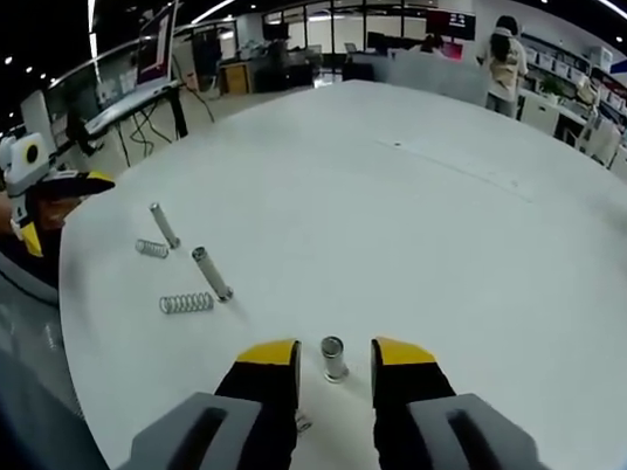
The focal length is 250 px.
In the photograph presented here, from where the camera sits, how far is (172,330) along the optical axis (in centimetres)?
18.2

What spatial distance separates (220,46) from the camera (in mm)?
4017

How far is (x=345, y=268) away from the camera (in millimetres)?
219

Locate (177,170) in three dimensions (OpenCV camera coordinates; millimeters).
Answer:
(-265, -124, 417)

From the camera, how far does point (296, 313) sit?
0.190m

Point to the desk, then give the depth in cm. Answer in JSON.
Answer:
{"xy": [434, 227], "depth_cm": 24.7}

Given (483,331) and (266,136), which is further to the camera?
(266,136)

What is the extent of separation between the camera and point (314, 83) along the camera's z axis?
448.9 cm

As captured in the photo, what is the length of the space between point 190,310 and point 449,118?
70.3 centimetres

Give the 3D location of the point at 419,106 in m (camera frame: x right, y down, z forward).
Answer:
(0.309, -0.381, 0.617)

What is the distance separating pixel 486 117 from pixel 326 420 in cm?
86.6

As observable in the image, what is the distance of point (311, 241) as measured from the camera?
0.813ft

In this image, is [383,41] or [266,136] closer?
[266,136]

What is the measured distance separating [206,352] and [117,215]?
328mm

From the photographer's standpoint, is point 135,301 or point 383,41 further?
point 383,41

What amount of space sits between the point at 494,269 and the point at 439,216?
0.090 m

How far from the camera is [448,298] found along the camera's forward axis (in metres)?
0.183

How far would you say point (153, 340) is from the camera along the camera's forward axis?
0.173 metres
